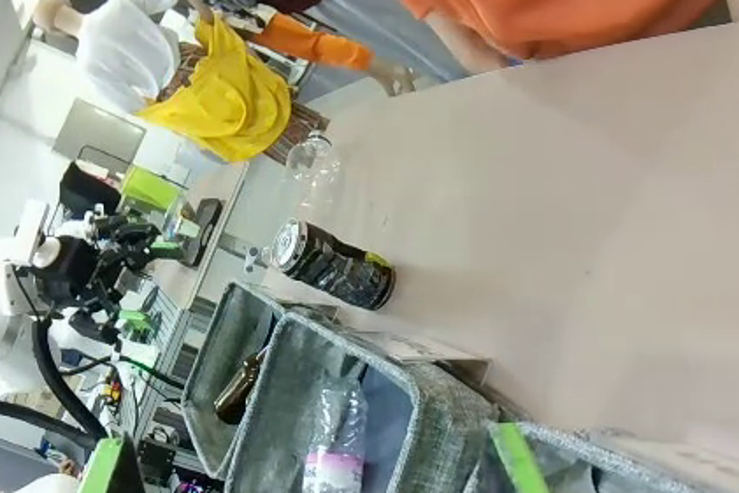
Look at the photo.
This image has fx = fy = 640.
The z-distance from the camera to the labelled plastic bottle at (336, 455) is 22.6 inches.
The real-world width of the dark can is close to 2.2 inches.
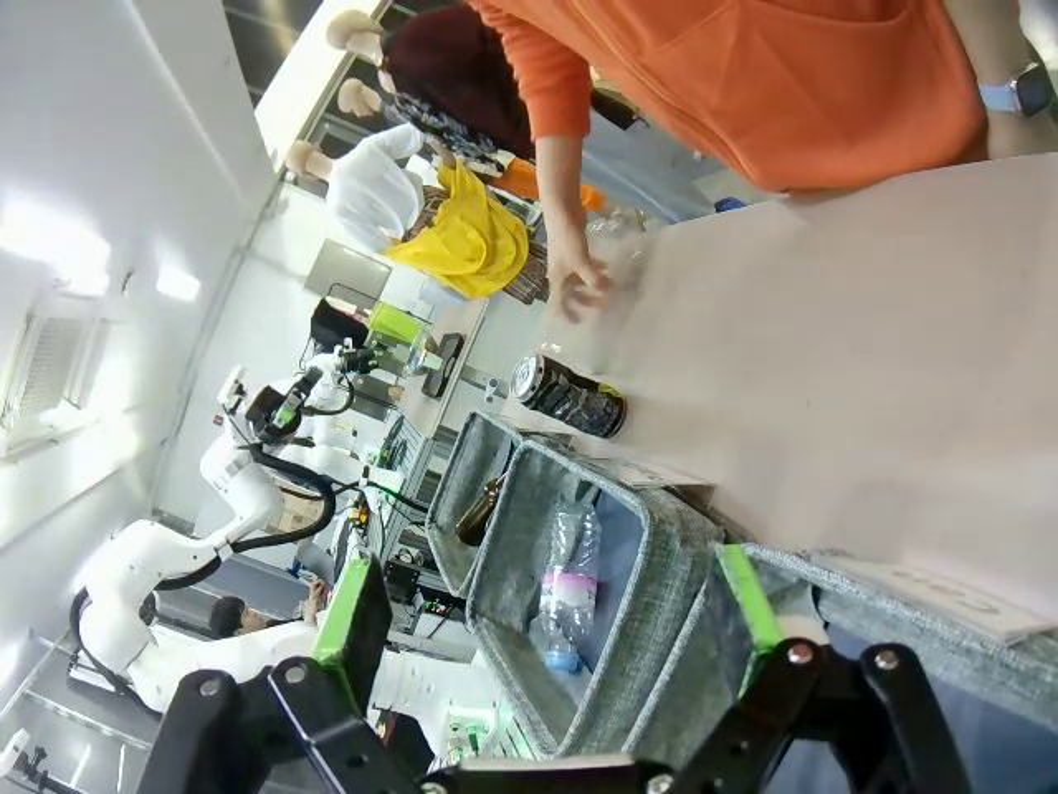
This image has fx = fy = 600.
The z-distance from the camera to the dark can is 25.1 inches.
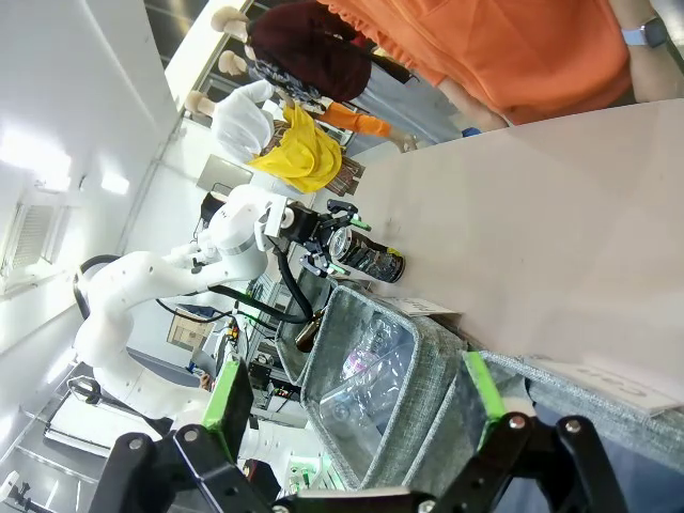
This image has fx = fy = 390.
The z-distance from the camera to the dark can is 25.1 inches.
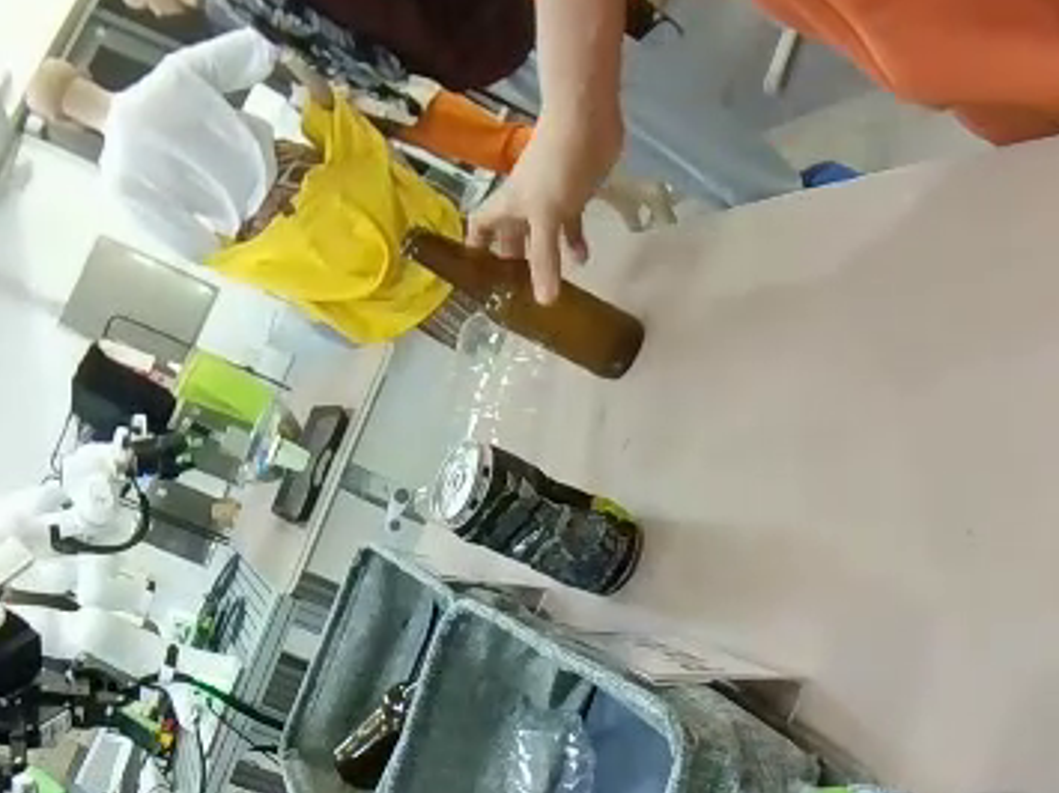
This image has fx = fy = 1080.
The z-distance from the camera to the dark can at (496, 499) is 25.1 inches.
